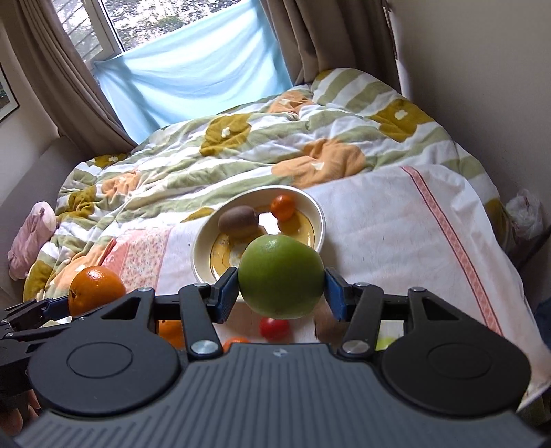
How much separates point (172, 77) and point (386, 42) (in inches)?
49.42

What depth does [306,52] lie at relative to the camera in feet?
3.420

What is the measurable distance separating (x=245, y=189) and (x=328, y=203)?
41.5 cm

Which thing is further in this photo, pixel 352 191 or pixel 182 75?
pixel 182 75

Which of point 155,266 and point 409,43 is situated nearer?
point 155,266

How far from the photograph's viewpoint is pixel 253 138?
0.910 m

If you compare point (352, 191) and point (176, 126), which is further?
point (176, 126)

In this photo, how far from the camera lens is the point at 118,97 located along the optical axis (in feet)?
4.409

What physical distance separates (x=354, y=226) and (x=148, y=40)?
1618 millimetres

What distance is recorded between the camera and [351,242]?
338mm

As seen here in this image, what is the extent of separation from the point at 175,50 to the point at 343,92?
1.028m

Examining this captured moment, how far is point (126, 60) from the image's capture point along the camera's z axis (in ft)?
3.905

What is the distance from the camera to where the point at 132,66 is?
4.036 ft

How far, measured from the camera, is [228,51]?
1.273 meters

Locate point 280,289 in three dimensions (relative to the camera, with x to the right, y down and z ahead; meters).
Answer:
(0.001, 0.036, 0.115)

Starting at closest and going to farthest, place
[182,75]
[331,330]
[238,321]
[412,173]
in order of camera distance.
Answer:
[331,330] < [238,321] < [412,173] < [182,75]

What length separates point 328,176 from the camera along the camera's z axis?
0.708 meters

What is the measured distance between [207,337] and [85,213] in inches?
49.42

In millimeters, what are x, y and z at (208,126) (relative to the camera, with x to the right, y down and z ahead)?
(-322, -387, 1099)

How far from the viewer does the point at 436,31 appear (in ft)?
2.244

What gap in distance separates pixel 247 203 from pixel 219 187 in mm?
420

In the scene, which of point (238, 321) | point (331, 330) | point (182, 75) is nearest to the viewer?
point (331, 330)

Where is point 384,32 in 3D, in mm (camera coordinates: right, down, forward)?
(550, -930, 1008)
